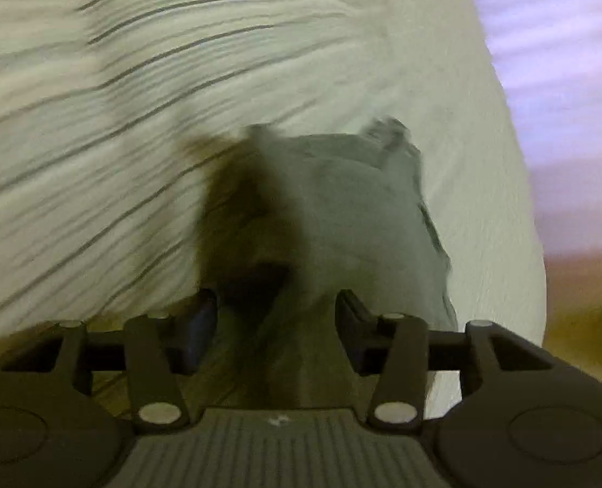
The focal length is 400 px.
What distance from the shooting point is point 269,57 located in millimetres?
206

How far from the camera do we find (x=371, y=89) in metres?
0.310

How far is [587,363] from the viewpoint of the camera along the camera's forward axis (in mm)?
1677

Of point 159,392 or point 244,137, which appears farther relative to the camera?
point 244,137

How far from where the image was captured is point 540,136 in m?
1.381

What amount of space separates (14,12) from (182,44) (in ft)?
0.252

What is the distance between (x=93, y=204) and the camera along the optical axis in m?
0.128

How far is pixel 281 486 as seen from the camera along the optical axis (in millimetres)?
49

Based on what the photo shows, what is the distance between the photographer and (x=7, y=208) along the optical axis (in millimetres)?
101

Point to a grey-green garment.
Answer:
(355, 213)

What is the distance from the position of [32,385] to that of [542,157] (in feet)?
5.751

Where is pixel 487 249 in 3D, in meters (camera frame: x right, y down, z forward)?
(0.292, 0.013, 0.590)

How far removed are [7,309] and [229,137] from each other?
4.76 inches

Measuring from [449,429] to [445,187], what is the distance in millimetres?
415

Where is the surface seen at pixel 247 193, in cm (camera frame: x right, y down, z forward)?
(-2.5, -2.3, 18.4)

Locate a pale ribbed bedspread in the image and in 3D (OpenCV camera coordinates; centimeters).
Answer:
[123, 44], at (-6.9, -7.6, 13.3)

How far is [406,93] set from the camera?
377 mm

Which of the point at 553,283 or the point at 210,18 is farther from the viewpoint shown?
the point at 553,283

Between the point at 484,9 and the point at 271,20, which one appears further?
the point at 484,9
